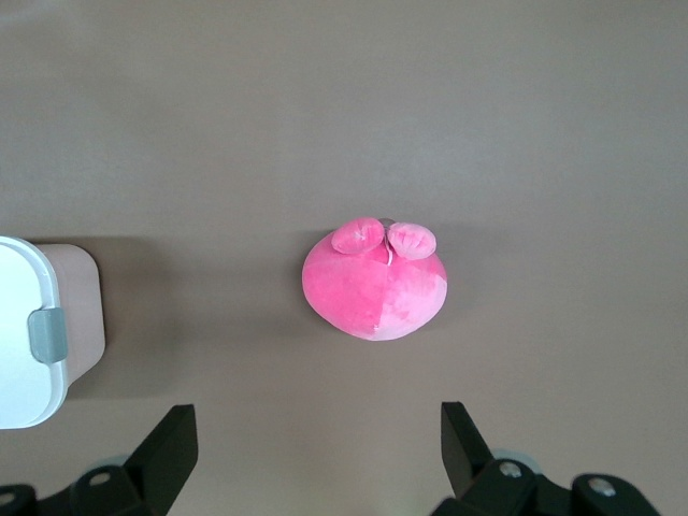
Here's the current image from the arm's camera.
Question: From the toy located at column 376, row 286, how far is the spot at pixel column 472, row 277? I need it in inches. Just the number.
Answer: 8.4

Question: Straight-line distance, the spot at pixel column 111, row 370 to the spot at pixel column 571, row 166? I need it in inches. Just the number.
Answer: 30.1

Question: does the spot at pixel column 472, row 277 exceed 40 inches in distance from the camera
Answer: no

Question: depth of the toy located at column 376, row 286
I need it in inches. Just the number.
Answer: 18.8

Question: distance camera the spot at pixel column 104, row 194
I need it in inches. Just the number.
Answer: 24.3

Question: how far is the spot at pixel column 326, row 106 from the spot at pixel column 235, row 191 in real life
I need it in inches. Just the number.
Answer: 7.1

Question: Let me know whether the spot at pixel column 111, row 370 is farther from the camera than 50 inches.
Answer: no

